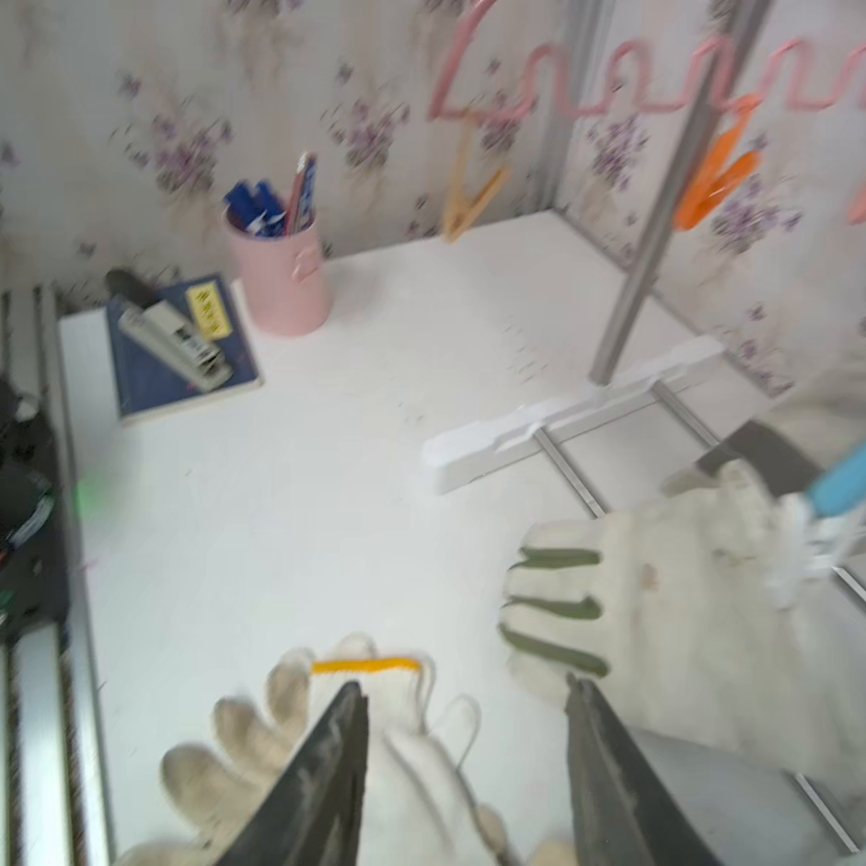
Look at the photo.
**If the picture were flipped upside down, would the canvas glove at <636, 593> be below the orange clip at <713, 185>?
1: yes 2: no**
2: no

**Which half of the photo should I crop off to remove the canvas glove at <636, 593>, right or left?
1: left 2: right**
2: right

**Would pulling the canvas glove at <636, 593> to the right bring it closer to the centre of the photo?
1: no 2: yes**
1: no

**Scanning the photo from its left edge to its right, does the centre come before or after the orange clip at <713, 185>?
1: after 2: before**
2: before

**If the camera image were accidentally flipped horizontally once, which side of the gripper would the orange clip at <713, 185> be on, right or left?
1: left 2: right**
1: left

